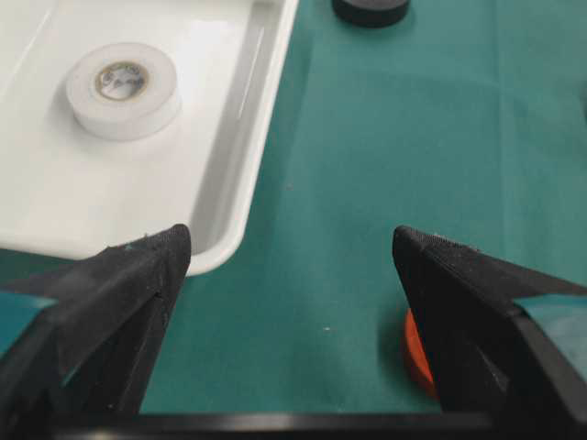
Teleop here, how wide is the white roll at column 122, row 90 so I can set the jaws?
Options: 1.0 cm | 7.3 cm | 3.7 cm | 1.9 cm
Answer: 7.3 cm
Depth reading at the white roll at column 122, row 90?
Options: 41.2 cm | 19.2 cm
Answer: 41.2 cm
